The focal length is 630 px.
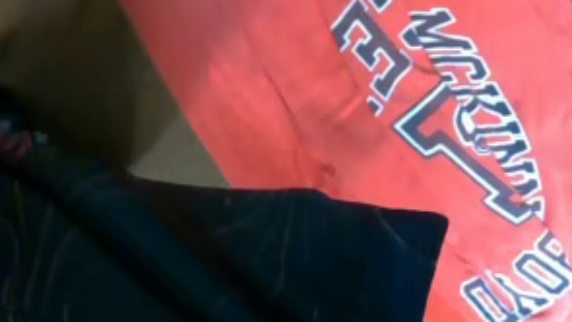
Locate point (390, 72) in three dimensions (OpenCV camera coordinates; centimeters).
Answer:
(6.0, -5.0, 35.5)

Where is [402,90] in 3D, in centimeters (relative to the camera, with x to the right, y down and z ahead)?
(6.7, -4.0, 35.6)

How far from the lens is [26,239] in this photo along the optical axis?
31.9cm

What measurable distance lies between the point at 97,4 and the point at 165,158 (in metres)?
0.086

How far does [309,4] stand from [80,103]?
0.132 metres

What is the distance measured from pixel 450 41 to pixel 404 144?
0.216 ft

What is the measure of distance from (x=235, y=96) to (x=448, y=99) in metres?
0.122

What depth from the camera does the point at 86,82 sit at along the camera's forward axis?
35.4cm

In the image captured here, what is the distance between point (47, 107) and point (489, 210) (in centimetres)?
25.3

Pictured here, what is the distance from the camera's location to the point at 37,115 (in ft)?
1.161

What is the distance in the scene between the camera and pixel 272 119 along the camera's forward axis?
1.174ft

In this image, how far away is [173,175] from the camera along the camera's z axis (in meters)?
0.362

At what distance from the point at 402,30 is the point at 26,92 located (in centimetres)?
20.1

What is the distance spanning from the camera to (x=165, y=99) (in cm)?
35.7

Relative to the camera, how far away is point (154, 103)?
1.172 feet

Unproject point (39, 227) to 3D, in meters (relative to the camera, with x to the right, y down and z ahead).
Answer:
(-0.113, 0.032, 0.316)

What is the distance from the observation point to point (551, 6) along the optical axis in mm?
366

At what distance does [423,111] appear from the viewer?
1.178 ft
